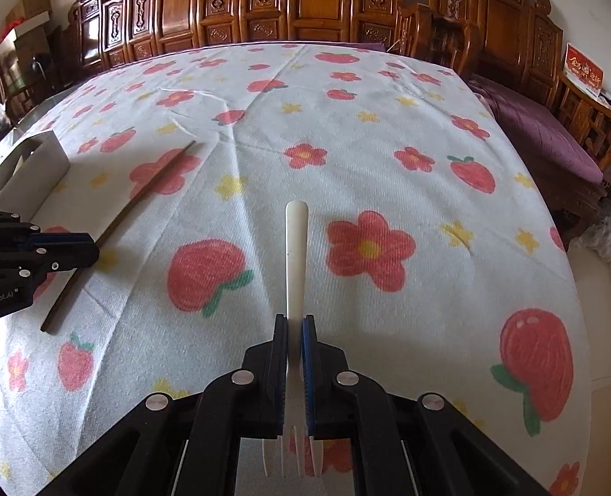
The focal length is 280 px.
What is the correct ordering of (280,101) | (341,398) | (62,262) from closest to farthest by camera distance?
(341,398), (62,262), (280,101)

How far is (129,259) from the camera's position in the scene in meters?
0.156

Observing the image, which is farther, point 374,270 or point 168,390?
point 374,270

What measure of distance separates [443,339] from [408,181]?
4.84 inches

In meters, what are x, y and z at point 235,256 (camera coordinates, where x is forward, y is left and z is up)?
(0.158, 0.041, -0.005)

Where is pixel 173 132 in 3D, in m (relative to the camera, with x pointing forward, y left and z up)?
(0.249, 0.138, 0.123)

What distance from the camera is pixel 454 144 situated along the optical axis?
0.788 ft

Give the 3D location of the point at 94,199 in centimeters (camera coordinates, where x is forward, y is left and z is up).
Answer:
(19.3, 19.0, 4.6)

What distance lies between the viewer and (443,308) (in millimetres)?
138

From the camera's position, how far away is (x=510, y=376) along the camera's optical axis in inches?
4.40

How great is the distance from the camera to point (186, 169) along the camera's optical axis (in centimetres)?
20.8

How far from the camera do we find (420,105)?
292 mm

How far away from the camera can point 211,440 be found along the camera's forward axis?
0.169ft

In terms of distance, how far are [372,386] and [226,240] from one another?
12.3 centimetres

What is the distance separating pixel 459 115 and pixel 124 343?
16.33 inches

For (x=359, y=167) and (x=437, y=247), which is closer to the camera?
(x=437, y=247)

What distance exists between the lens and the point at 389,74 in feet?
1.184

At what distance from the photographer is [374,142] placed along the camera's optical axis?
0.754 ft

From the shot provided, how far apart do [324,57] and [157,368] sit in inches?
20.01

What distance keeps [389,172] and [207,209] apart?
14.1 cm

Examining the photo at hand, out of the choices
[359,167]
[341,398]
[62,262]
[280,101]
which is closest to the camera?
[341,398]
